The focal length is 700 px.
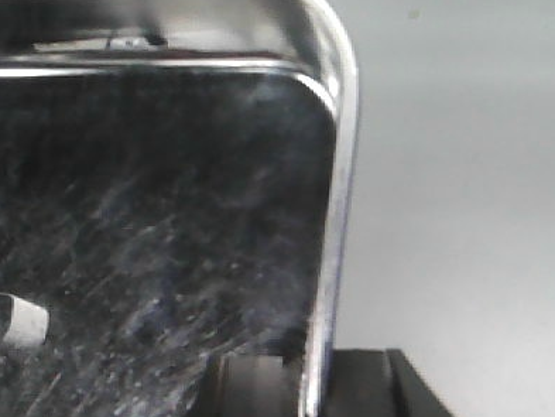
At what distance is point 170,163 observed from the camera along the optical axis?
225 millimetres

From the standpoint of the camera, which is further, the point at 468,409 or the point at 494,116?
the point at 494,116

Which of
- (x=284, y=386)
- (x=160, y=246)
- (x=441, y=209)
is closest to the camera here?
(x=284, y=386)

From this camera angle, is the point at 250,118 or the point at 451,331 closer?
the point at 250,118

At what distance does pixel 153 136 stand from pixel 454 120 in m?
1.303

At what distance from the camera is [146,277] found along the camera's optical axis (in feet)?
0.699

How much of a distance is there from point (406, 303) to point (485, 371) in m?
0.183

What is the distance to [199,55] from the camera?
8.98 inches

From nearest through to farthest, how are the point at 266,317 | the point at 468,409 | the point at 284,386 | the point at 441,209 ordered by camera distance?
the point at 284,386 → the point at 266,317 → the point at 468,409 → the point at 441,209

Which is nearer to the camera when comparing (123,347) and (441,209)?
(123,347)

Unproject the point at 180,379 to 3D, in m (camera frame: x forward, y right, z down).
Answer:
(0.195, -0.027, 0.048)

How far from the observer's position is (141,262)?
0.216m

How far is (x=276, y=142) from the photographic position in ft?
0.709

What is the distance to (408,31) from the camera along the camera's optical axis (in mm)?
1648

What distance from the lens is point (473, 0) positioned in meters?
1.640

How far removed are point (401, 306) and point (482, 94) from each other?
51.5 cm

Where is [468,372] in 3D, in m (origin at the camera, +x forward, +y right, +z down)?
(1.160, 0.316, 0.272)

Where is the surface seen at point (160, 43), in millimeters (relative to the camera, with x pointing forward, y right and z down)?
(228, -38, -54)

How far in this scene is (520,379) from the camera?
1.128 metres

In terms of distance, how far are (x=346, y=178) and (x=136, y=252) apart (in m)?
0.075

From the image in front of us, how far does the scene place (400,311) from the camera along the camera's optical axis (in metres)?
1.255

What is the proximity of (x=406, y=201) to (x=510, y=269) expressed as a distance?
9.71 inches

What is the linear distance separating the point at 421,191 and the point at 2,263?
3.978ft
